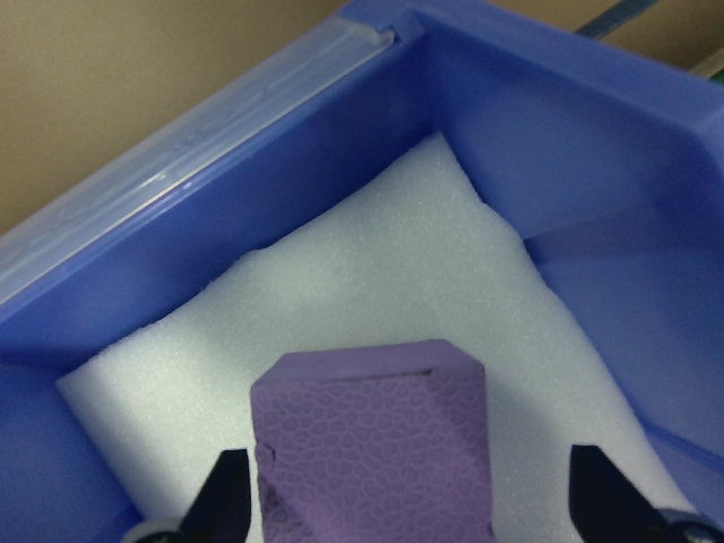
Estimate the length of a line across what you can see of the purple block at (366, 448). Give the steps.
Physical size ≈ 6.3 cm
Edge pixels: (255, 457), (488, 439)
Size in pixels = √((488 - 255)² + (457 - 439)²) = 234 px
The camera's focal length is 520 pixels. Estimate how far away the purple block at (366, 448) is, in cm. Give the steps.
Depth = focal length · physical size / size in pixels = 520 · 6.3 / 234 = 14.0 cm
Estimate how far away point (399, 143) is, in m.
0.193
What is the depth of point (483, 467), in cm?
14.0
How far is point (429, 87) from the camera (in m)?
0.177
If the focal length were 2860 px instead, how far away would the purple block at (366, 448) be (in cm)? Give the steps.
Depth = focal length · physical size / size in pixels = 2860 · 6.3 / 234 = 77.0 cm
